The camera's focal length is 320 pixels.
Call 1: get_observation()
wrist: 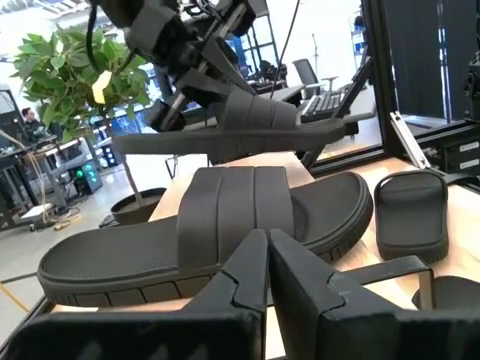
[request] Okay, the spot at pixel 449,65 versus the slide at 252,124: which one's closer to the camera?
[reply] the slide at 252,124
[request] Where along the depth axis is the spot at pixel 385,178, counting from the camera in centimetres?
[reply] about 57.1 cm
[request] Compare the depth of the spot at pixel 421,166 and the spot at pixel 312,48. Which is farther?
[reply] the spot at pixel 312,48
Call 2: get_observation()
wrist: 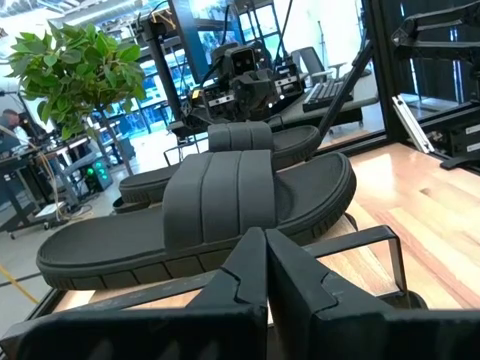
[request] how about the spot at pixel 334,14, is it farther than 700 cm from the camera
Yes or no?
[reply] no
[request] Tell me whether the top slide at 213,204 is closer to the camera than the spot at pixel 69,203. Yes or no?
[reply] yes
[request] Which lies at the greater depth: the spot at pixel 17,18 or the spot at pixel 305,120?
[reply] the spot at pixel 17,18
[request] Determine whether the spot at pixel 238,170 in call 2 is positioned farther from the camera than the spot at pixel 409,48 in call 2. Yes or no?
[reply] no
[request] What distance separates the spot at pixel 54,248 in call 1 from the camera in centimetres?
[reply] about 26.5 cm
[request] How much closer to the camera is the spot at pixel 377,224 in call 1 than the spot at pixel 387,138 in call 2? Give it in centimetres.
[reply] 29.0 cm
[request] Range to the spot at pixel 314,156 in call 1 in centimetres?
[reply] about 76.8 cm
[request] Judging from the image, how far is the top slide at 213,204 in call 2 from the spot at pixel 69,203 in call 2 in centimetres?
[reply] about 431.9 cm
